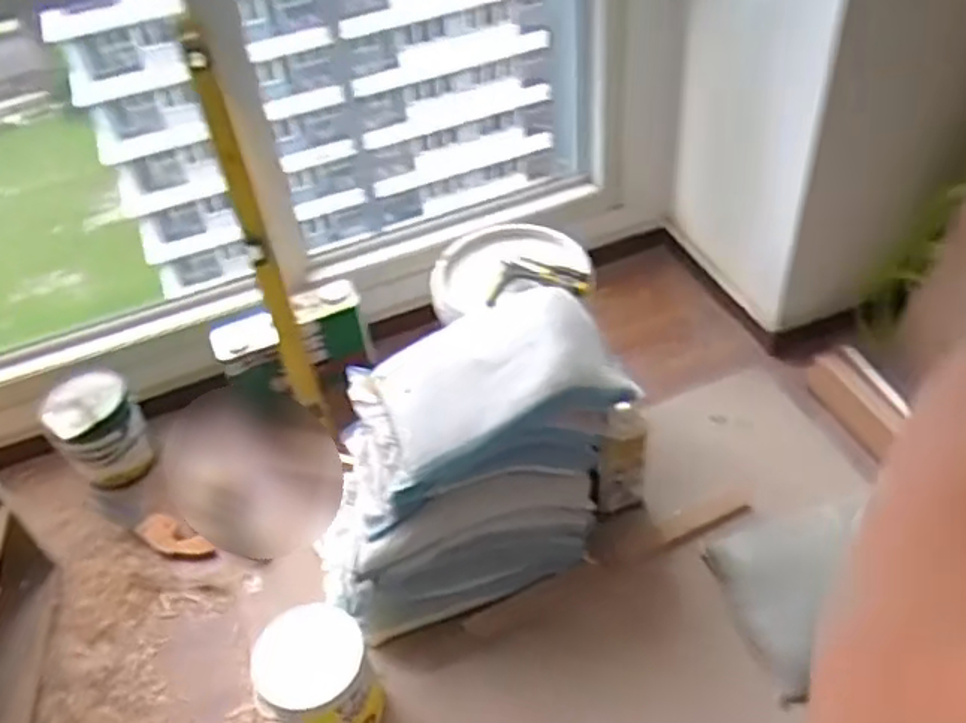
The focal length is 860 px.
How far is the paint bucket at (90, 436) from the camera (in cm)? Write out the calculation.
Edges: (71, 378), (126, 485)
Physical span ≈ 25.2 cm
Span in pixels = √((126 − 71)² + (485 − 378)²) = 120 px
Distance = focal length × physical span / span in pixels = 860 × 25.2 / 120 = 180.6 cm
